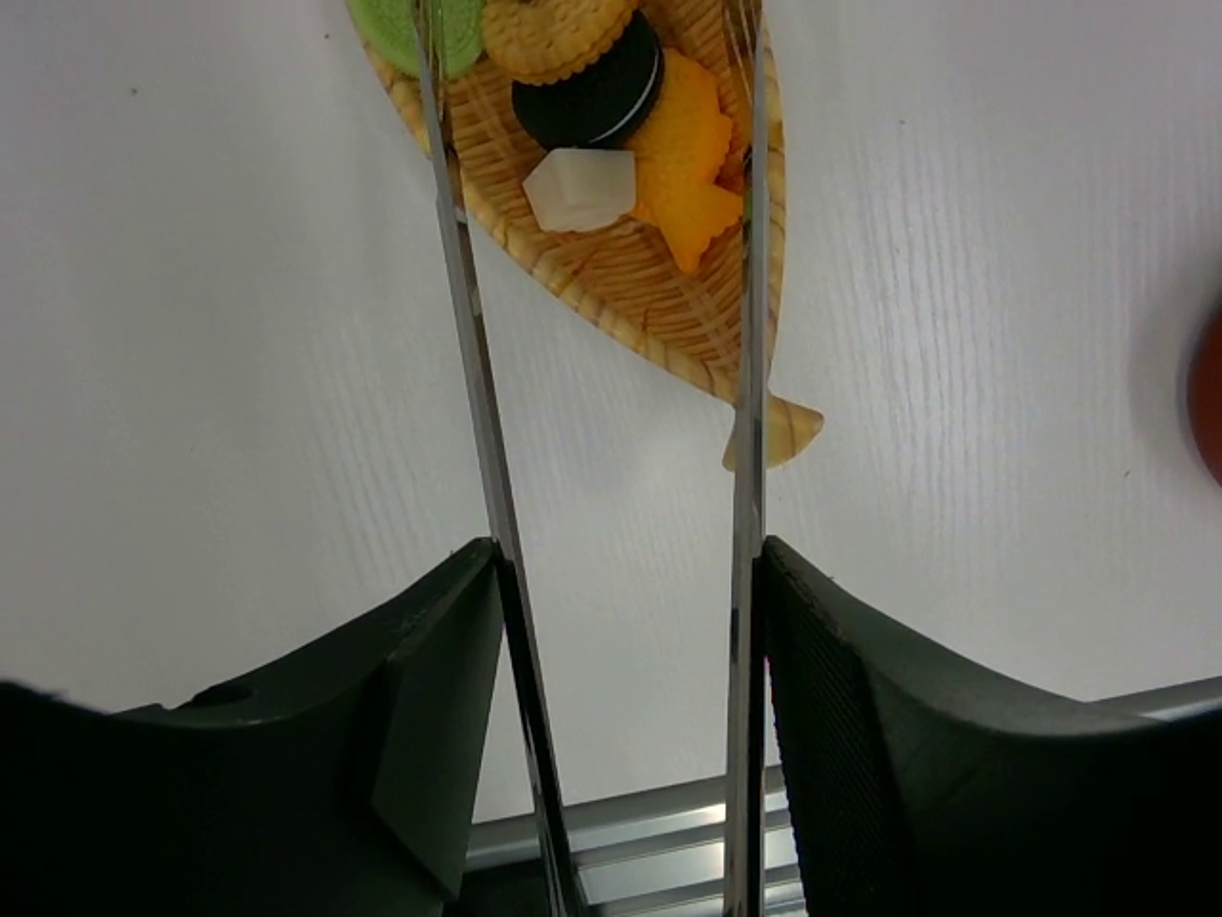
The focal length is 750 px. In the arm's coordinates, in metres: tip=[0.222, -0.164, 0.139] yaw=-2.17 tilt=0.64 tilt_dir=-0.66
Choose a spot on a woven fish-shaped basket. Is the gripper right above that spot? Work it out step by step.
Woven fish-shaped basket: pixel (613, 276)
Where the gripper would land: (615, 431)
Offset right in the image ≈ 0.000 m
Offset up in the image ≈ 0.055 m
Image right, in the arm's axes = (cos(yaw), sin(yaw)) = (cos(-2.17), sin(-2.17)) = (-0.564, -0.826)
Image up, in the arm's axes = (-sin(yaw), cos(yaw)) = (0.826, -0.564)
Move = offset right × image right + offset up × image up = 0.000 × (-0.564, -0.826) + 0.055 × (0.826, -0.564) = (0.045, -0.031) m
Target = tip + move = (0.222, -0.164) + (0.045, -0.031) = (0.267, -0.195) m
Distance to move = √(0.045² + (-0.031)²) = 0.055 m
Lined up (within 0.02 m)? 0.055 ≥ 0.02, so no
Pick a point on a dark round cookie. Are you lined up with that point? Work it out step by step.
Dark round cookie: pixel (592, 109)
Where the gripper would land: (615, 431)
Offset right in the image ≈ -0.006 m
Offset up in the image ≈ 0.100 m
Image right, in the arm's axes = (cos(yaw), sin(yaw)) = (cos(-2.17), sin(-2.17)) = (-0.564, -0.826)
Image up, in the arm's axes = (-sin(yaw), cos(yaw)) = (0.826, -0.564)
Move = offset right × image right + offset up × image up = -0.006 × (-0.564, -0.826) + 0.100 × (0.826, -0.564) = (0.086, -0.051) m
Target = tip + move = (0.222, -0.164) + (0.086, -0.051) = (0.308, -0.215) m
Distance to move = √(0.086² + (-0.051)²) = 0.100 m
Lined up (within 0.02 m)? 0.100 ≥ 0.02, so no
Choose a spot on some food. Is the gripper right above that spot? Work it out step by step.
Food: pixel (541, 39)
Where the gripper would land: (615, 431)
Offset right in the image ≈ -0.019 m
Offset up in the image ≈ 0.118 m
Image right, in the arm's axes = (cos(yaw), sin(yaw)) = (cos(-2.17), sin(-2.17)) = (-0.564, -0.826)
Image up, in the arm's axes = (-sin(yaw), cos(yaw)) = (0.826, -0.564)
Move = offset right × image right + offset up × image up = -0.019 × (-0.564, -0.826) + 0.118 × (0.826, -0.564) = (0.108, -0.051) m
Target = tip + move = (0.222, -0.164) + (0.108, -0.051) = (0.330, -0.215) m
Distance to move = √(0.108² + (-0.051)²) = 0.119 m
Lined up (within 0.02 m)? 0.119 ≥ 0.02, so no
